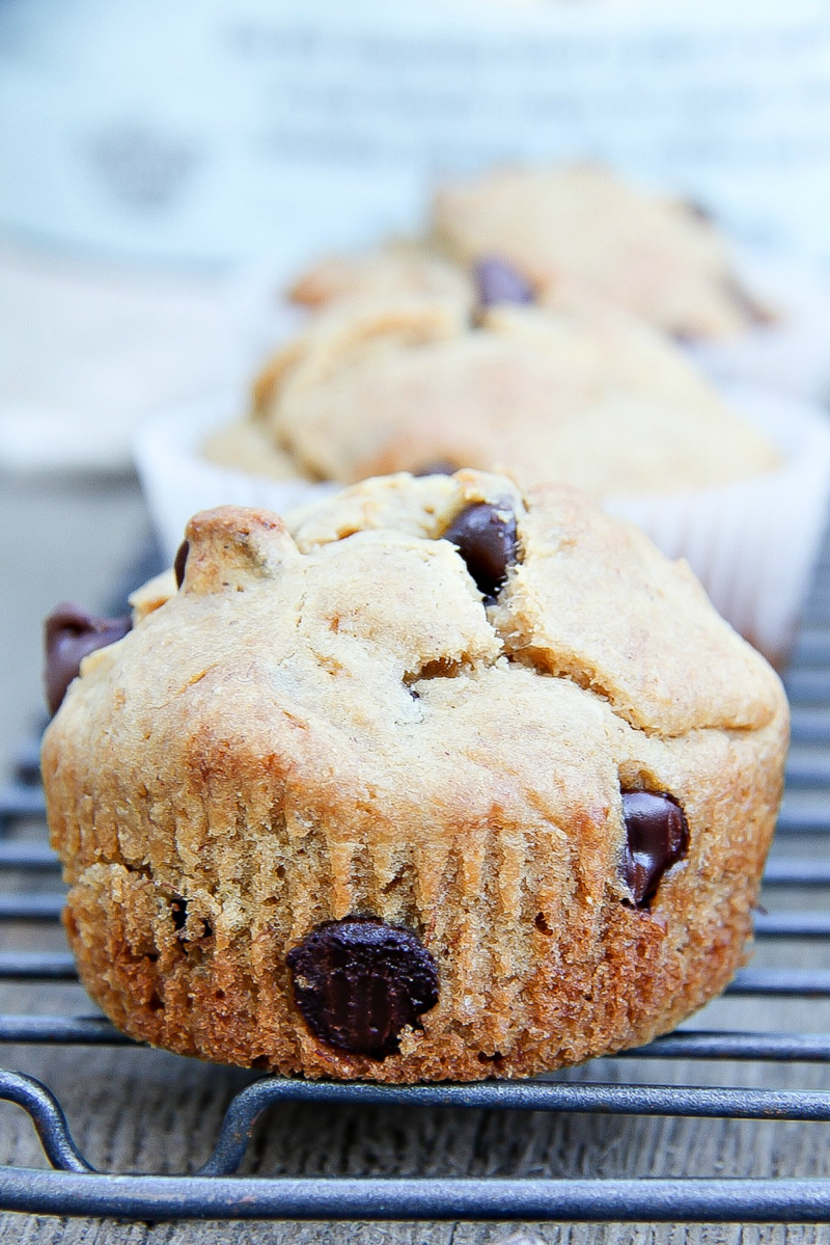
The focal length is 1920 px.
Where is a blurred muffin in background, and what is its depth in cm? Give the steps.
Position in the image: (500, 395)
Opposite edges: (261, 375), (774, 450)
Size in pixels = sqrt((774 - 261)**2 + (450 - 375)**2) = 518 px
True size ~ 6.9 cm
Distance from the camera = focal length * true size / size in pixels = 1920 * 6.9 / 518 = 25.6 cm
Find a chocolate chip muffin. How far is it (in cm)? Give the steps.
Position in the image: (416, 789)
Opposite edges: (52, 830), (784, 745)
Size in pixels = sqrt((784 - 52)**2 + (830 - 745)**2) = 737 px
True size ~ 6.4 cm
Distance from the camera = focal length * true size / size in pixels = 1920 * 6.4 / 737 = 16.7 cm
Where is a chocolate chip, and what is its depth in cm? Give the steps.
Position in the image: (362, 983)
Opposite edges: (287, 965), (437, 1000)
Size in pixels = sqrt((437 - 287)**2 + (1000 - 965)**2) = 154 px
True size ~ 1.3 cm
Distance from the camera = focal length * true size / size in pixels = 1920 * 1.3 / 154 = 16.2 cm
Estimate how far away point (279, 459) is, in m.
0.257
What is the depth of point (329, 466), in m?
0.248
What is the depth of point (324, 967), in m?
0.161
